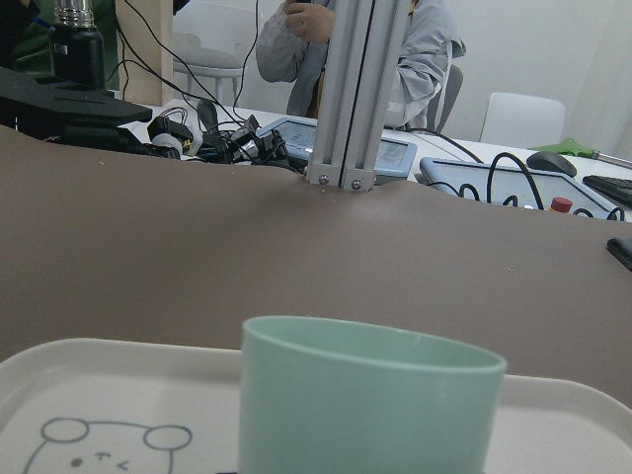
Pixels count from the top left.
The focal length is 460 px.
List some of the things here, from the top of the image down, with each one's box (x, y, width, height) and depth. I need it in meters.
black bottle: [48, 0, 57, 89], 0.636 m
silver aluminum post: [307, 0, 103, 191], 0.404 m
black plastic object: [0, 68, 161, 88], 0.485 m
white chair: [480, 92, 86, 56], 1.824 m
black plastic object: [197, 99, 21, 32], 0.819 m
black plastic object: [147, 117, 47, 25], 0.621 m
green plastic tool: [532, 138, 100, 31], 1.230 m
black computer mouse: [526, 151, 51, 26], 1.027 m
red bottle cap: [550, 197, 23, 16], 0.702 m
light green cup: [239, 316, 268, 158], 0.128 m
white tray: [0, 340, 632, 134], 0.202 m

